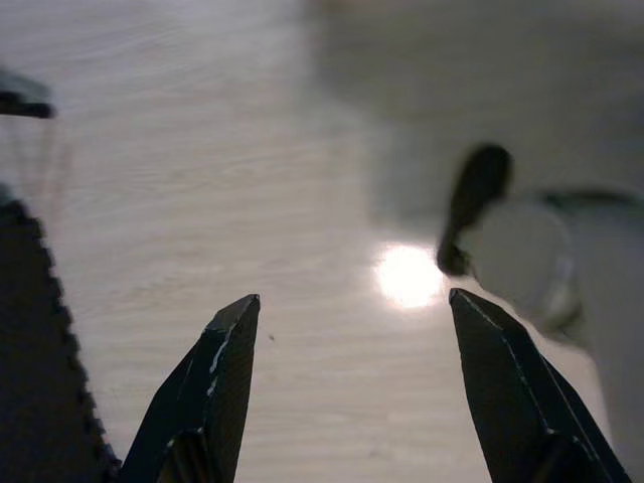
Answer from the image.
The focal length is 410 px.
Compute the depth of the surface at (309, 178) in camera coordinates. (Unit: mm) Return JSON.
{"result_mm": 581}
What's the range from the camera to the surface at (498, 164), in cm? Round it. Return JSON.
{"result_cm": 52}
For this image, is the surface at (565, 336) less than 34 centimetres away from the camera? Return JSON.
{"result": true}
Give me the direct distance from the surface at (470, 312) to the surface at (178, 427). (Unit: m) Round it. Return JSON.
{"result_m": 0.07}
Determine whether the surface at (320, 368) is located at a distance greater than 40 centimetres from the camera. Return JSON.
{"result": true}
